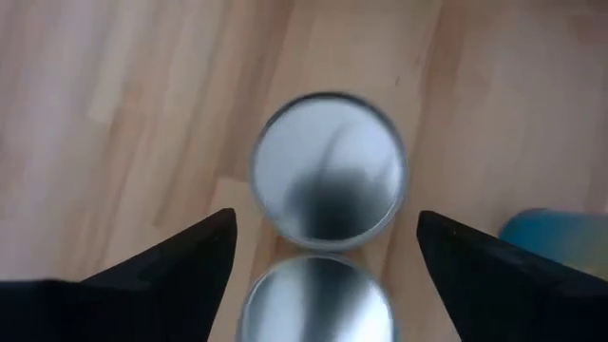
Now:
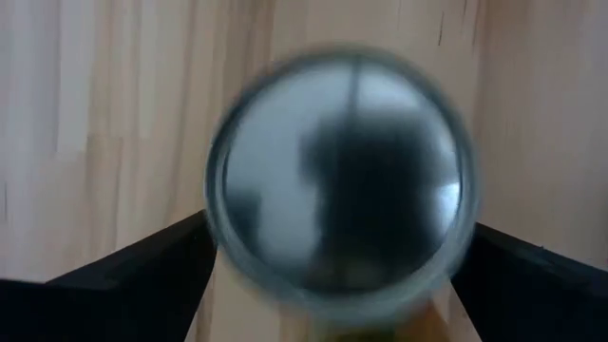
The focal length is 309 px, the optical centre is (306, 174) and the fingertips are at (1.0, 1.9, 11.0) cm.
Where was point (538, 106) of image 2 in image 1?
[458, 144]
